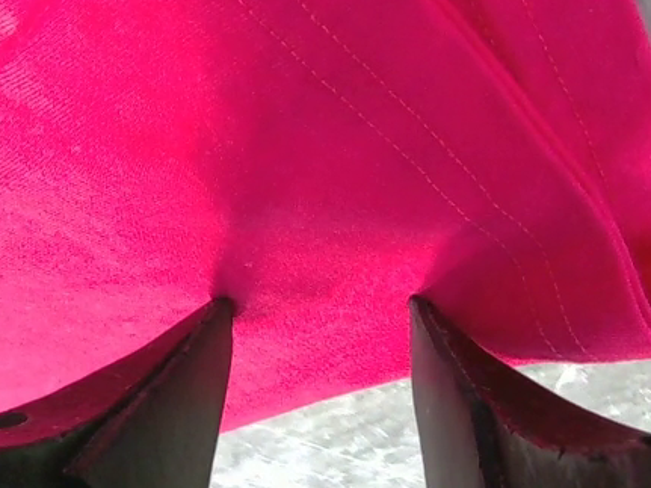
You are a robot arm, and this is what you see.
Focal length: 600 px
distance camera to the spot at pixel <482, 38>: 9.3 cm
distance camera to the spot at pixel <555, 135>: 10.3 cm
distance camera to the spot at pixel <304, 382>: 17.1 cm
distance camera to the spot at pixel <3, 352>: 16.7 cm
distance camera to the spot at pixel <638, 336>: 12.7 cm
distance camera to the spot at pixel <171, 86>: 10.2 cm
